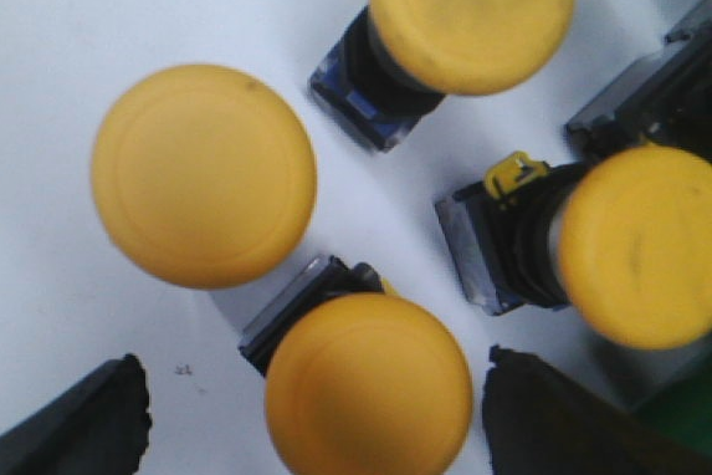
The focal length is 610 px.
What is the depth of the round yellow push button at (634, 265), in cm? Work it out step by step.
Actual size ≈ 3.7 cm
Opposite edges: (634, 149), (634, 347)
Size in the image = 347 − 149 = 198 px
Depth = focal length × actual size ÷ size in the image = 610 × 3.7 ÷ 198 = 11.4 cm
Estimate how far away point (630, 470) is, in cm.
7.4
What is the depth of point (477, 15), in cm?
10.8
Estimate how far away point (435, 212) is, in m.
0.19
